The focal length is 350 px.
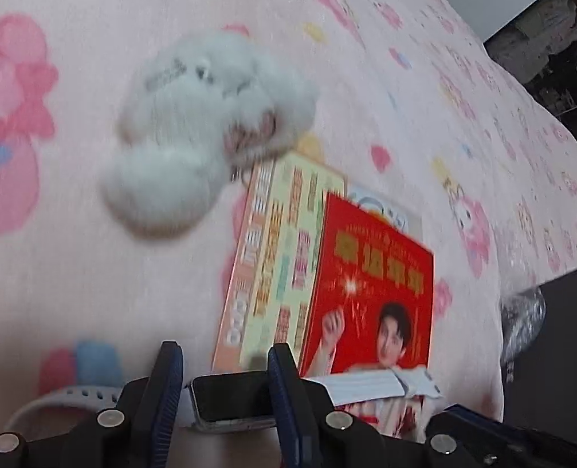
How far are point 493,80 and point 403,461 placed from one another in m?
0.856

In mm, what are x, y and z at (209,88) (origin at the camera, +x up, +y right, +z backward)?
(50, -25, -112)

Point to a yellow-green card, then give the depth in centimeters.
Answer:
(281,257), 14.8 centimeters

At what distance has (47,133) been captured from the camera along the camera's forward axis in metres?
0.098

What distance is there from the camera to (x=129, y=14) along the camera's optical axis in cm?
13.1

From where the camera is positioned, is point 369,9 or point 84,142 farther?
point 369,9

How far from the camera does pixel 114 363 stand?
0.096 metres

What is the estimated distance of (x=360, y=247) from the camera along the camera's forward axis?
0.581 ft

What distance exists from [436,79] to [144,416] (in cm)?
44.5

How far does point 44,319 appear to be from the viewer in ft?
0.281

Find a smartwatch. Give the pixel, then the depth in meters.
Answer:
(233, 400), 0.105 meters

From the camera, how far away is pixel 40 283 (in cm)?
8.7

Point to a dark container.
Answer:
(556, 349)

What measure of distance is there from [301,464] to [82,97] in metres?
0.137

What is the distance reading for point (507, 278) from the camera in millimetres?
308

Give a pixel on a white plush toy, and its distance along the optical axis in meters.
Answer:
(207,130), 0.113 meters

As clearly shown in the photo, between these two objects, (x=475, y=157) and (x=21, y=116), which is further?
(x=475, y=157)

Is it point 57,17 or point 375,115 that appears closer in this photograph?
point 57,17

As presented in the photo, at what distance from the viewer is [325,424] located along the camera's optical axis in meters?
0.075

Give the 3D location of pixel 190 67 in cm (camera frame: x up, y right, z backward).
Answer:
(5.9, -3.2, -11.0)

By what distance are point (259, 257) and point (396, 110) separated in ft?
0.603

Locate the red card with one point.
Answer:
[372,292]
